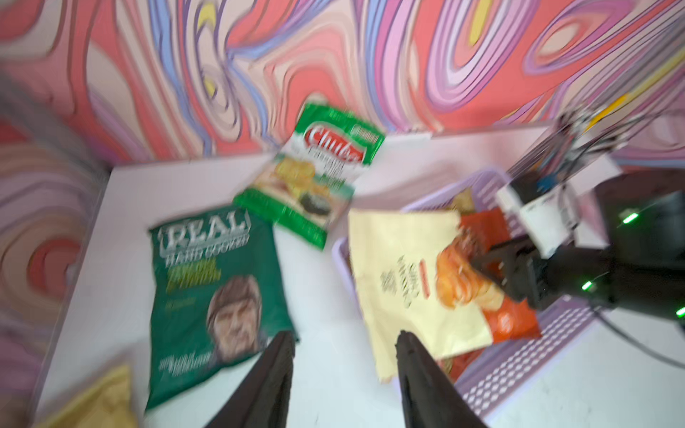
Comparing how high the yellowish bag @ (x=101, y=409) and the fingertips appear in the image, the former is lower.
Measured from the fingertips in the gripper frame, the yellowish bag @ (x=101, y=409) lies 11 in left, 9 in down and 3 in forward.
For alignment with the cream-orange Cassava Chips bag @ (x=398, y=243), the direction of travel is right.
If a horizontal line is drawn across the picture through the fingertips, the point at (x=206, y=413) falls below it.
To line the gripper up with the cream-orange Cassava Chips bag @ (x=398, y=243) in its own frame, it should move 3 in right and 5 in down.
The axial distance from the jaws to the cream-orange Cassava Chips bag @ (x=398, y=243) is 10 in.
